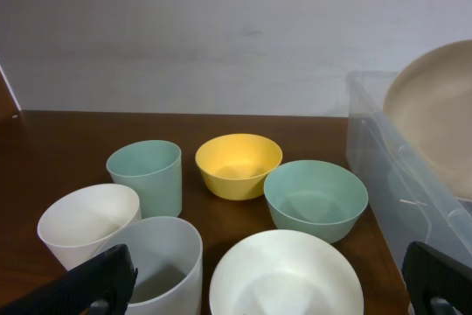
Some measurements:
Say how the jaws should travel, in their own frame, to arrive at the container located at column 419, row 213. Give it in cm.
right 12.4 cm, down 7.3 cm, forward 12.2 cm
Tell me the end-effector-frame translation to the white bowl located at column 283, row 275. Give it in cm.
right 1.2 cm, down 15.0 cm, forward 12.6 cm
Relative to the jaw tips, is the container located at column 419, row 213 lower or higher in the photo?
higher
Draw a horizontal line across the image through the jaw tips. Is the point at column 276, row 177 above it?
yes
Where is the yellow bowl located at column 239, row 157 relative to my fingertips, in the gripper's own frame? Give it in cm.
left 5.2 cm, down 12.3 cm, forward 33.1 cm
